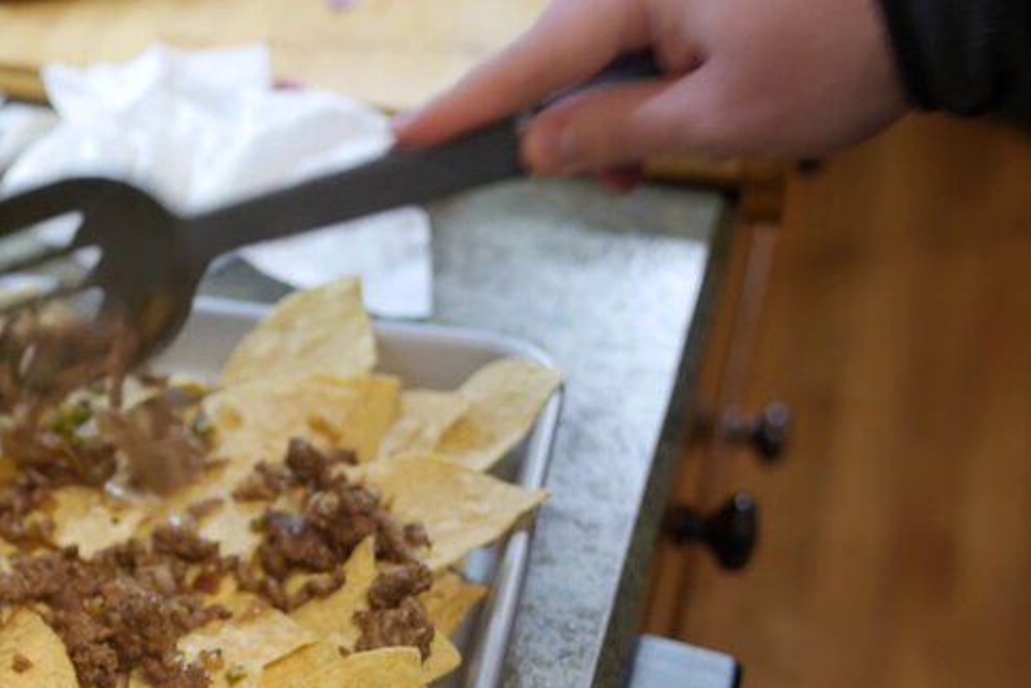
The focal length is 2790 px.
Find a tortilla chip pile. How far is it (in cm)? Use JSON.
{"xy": [30, 674], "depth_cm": 85.5}
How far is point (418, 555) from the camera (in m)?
0.896
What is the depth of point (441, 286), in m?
1.085
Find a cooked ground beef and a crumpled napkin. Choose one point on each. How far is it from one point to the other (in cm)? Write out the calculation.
Cooked ground beef: at (121, 650), depth ≈ 86.8 cm
Crumpled napkin: at (233, 159), depth ≈ 111.8 cm
Difference across the image ≈ 19.0 cm
Depth difference = 111.8 - 86.8 = 25.0 cm
Distance = sqrt(difference across the image^2 + depth difference^2) = sqrt(19.0^2 + 25.0^2) = 31.4 cm
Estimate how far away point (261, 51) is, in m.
1.194
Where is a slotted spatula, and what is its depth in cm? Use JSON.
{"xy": [130, 255], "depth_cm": 97.5}
